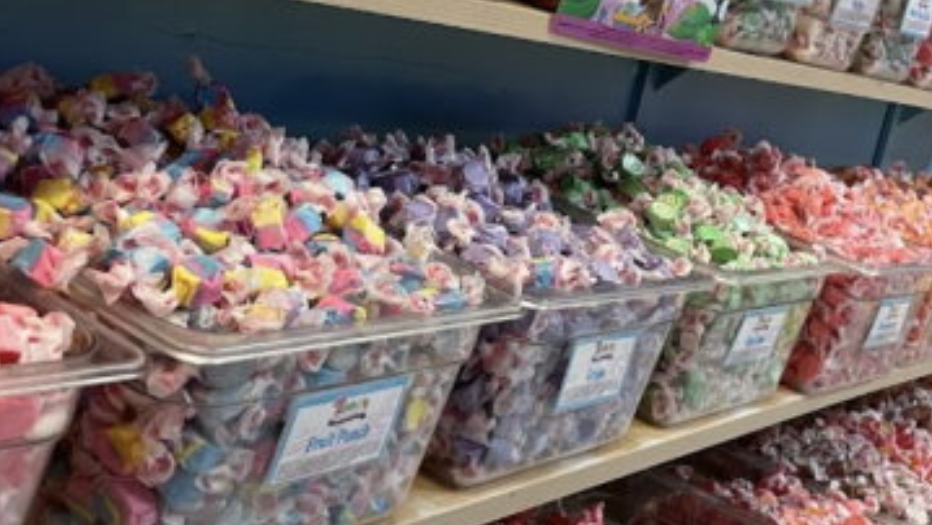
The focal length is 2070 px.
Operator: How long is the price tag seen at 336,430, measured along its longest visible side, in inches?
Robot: 3.5 inches end to end.
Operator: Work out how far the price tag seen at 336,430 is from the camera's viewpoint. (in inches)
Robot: The price tag seen at 336,430 sits about 44.7 inches away.
